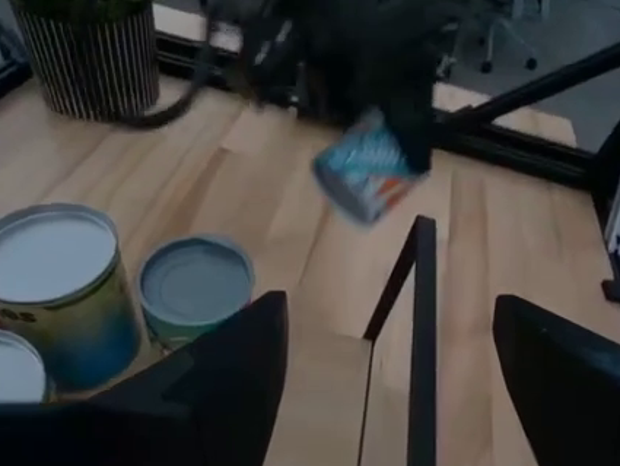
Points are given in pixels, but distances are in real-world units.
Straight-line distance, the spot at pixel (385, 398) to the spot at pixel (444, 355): 7 cm.
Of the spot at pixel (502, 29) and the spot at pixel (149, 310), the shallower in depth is the spot at pixel (149, 310).
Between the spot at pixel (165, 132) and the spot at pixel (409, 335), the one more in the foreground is the spot at pixel (409, 335).
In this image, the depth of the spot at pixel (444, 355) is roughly 41 cm.
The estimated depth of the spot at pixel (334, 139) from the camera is 60 cm.
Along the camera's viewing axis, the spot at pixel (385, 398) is 37 cm out.
